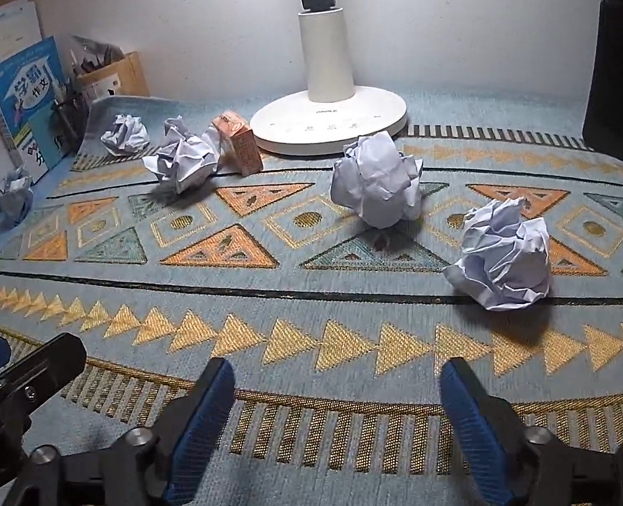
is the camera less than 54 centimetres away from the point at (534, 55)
Yep
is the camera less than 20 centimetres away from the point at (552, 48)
Nope
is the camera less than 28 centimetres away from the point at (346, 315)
Yep
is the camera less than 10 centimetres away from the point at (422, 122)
Nope
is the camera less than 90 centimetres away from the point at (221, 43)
Yep
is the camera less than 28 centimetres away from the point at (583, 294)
Yep
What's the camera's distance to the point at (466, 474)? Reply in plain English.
10.5 centimetres or so.
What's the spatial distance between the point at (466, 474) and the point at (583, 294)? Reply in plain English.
I'd say 11.7 centimetres.
